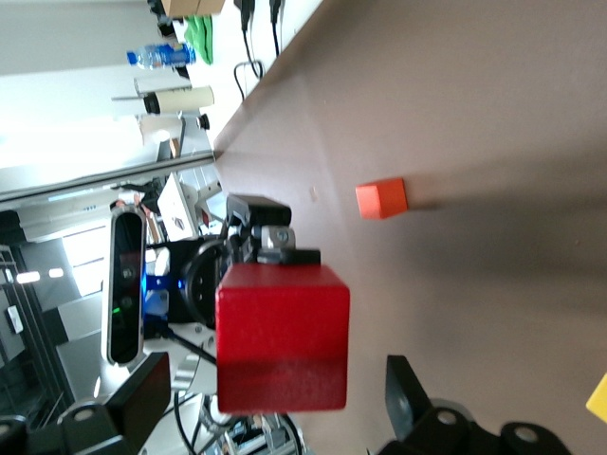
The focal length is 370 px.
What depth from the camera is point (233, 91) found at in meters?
1.016

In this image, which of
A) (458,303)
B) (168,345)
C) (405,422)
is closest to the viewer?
(405,422)

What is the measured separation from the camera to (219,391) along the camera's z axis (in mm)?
160

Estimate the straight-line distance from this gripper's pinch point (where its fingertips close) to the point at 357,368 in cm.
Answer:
72.4

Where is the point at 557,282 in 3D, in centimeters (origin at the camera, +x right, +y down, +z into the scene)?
(25.5, 5.4, 36.9)

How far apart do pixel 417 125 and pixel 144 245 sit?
1.187ft

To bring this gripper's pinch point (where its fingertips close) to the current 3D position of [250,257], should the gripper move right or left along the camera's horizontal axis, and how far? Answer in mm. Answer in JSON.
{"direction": "left", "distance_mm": 22}

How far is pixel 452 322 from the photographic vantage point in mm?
519

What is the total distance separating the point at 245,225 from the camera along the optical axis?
0.240 meters

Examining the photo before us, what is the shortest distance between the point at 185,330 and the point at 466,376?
0.420 meters

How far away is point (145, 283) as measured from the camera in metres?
0.275

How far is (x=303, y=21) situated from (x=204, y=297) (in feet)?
1.768

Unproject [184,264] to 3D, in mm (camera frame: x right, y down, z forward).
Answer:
(-100, 29, 301)

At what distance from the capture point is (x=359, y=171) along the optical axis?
0.611 m

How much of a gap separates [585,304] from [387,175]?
0.962 feet

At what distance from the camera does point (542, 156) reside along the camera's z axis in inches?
13.69

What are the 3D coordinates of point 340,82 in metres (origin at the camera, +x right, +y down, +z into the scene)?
(0.056, -0.235, 0.588)

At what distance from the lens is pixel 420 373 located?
0.621 m

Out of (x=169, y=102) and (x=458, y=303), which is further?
(x=169, y=102)

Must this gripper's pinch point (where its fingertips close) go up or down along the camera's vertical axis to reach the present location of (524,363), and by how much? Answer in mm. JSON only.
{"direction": "down", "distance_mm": 100}

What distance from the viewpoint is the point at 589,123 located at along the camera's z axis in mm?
307

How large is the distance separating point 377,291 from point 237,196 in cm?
45.7

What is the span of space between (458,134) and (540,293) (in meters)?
0.196

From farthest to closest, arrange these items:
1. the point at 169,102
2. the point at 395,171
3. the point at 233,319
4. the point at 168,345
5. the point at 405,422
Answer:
the point at 169,102
the point at 395,171
the point at 168,345
the point at 233,319
the point at 405,422

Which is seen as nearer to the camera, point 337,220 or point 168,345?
point 168,345

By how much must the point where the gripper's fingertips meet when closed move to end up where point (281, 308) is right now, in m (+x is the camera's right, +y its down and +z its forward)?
(0.000, -0.026, -0.009)

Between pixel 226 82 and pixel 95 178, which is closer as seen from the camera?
pixel 226 82
